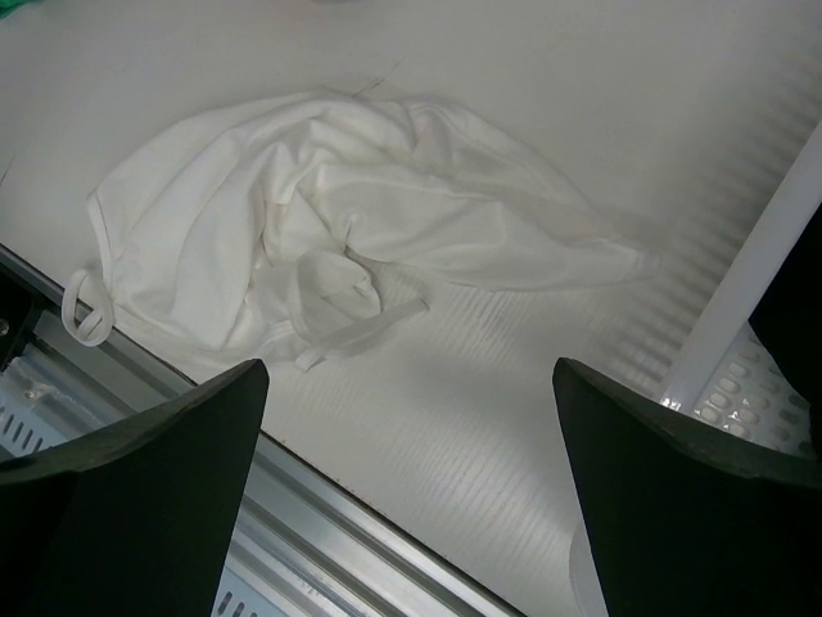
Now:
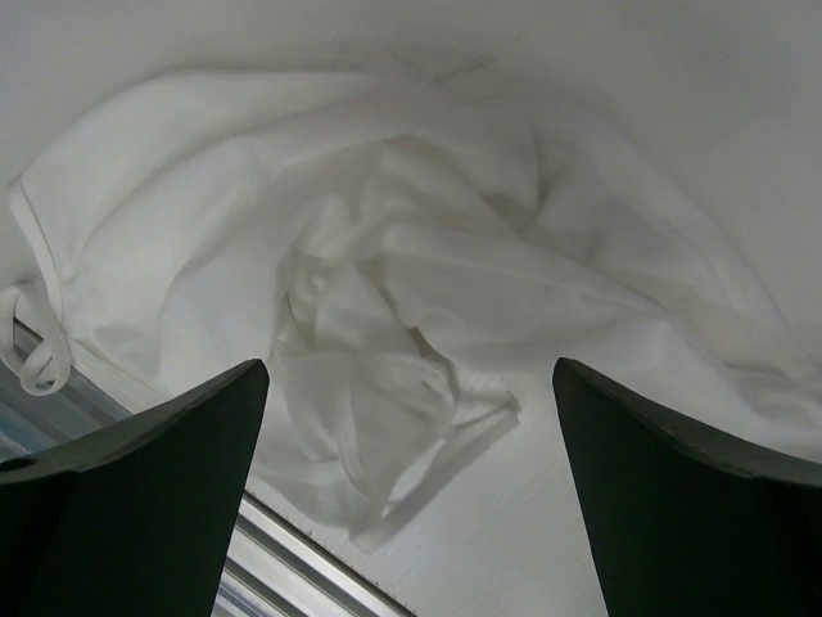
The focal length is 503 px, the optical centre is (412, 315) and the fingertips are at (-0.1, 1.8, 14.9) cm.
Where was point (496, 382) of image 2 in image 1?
[410, 292]
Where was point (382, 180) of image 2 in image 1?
[312, 140]
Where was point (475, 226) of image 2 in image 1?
[375, 166]
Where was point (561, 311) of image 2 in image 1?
[434, 209]
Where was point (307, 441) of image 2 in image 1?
[269, 315]
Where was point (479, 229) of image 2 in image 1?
[377, 167]
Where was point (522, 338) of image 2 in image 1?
[412, 233]
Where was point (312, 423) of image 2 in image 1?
[272, 300]
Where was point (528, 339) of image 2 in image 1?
[417, 234]
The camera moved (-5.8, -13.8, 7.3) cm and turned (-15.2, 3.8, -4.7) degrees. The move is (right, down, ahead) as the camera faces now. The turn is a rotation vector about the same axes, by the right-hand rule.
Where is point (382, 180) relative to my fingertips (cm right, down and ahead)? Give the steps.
Same point in image 1: (312, 140)
Lens distortion: small
With the camera's turn undone = (312, 140) rotated by (15.2, -3.8, 4.7) degrees = (282, -45)
Parallax in y = -45 - 180 = -225 px
Pixels from centre = -45 - 315 = -360 px
Depth = (focal length * move down - pixels from centre * move ahead) / parallax = (503 * (-13.8) - (-360) * 7.3) / (-225) = (-6941.4 - (-2628)) / (-225) = -4313.4 / (-225) = 19.2 cm
Right of the camera = (x - centre x) * depth / focal length = (382 - 412) * 19.2 / 503 = -1.1 cm
Down from the camera = (y - centre y) * depth / focal length = (180 - 315) * 19.2 / 503 = -5.2 cm
From the fingertips = (right, down, depth) - fingertips = (-1.1, -5.2, 19.2) - (-0.1, 1.8, 14.9) = (-1.0, -7.0, 4.3) cm
Between the fingers? no
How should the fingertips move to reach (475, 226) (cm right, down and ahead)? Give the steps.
Same point in image 1: (375, 166)
Lens distortion: small
With the camera's turn undone = (375, 166) rotated by (15.2, -3.8, 4.7) degrees = (354, -2)
Parallax in y = -2 - 226 = -228 px
Pixels from centre = -2 - 315 = -317 px
Depth = (focal length * move down - pixels from centre * move ahead) / parallax = (503 * (-13.8) - (-317) * 7.3) / (-228) = (-6941.4 - (-2314.1)) / (-228) = -4627.3 / (-228) = 20.3 cm
Right of the camera = (x - centre x) * depth / focal length = (475 - 412) * 20.3 / 503 = 2.5 cm
Down from the camera = (y - centre y) * depth / focal length = (226 - 315) * 20.3 / 503 = -3.6 cm
From the fingertips = (right, down, depth) - fingertips = (2.5, -3.6, 20.3) - (-0.1, 1.8, 14.9) = (2.6, -5.4, 5.4) cm
Between the fingers? no
